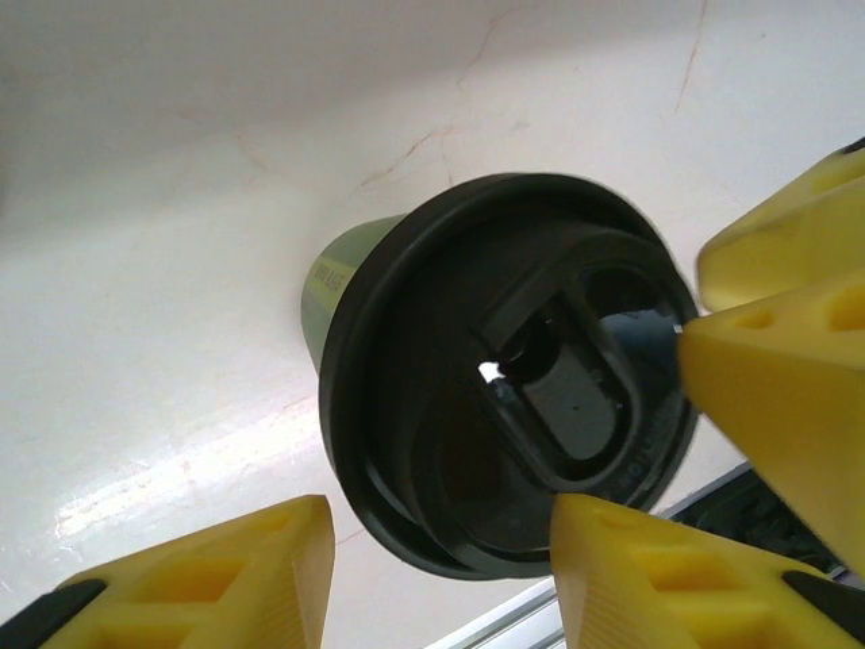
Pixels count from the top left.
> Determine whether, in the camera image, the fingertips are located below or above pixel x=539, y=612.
above
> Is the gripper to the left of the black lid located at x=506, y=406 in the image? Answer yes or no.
yes
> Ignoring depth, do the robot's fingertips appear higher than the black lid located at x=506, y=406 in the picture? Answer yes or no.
no
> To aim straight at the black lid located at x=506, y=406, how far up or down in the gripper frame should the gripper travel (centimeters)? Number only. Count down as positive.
-2
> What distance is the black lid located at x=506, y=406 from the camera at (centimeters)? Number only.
9
